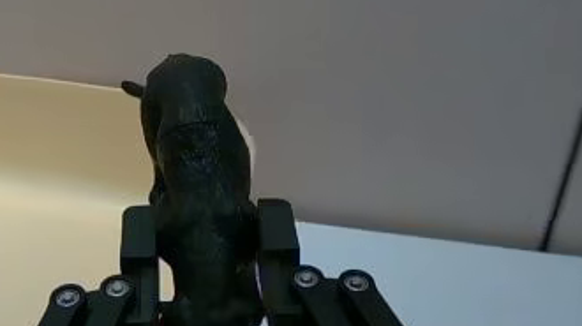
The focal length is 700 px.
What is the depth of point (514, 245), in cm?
40.8
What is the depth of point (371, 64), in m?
0.37
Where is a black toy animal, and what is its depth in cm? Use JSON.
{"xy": [201, 203], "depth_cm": 16.5}
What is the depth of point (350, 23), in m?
0.35
